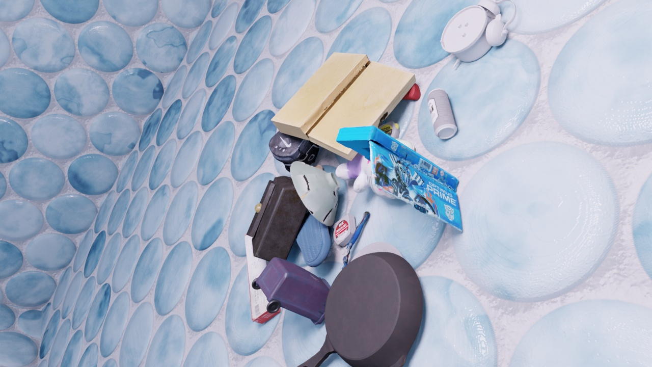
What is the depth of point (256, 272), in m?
1.219
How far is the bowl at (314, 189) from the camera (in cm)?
107.4
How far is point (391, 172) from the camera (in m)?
0.780
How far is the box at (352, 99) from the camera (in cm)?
108.0
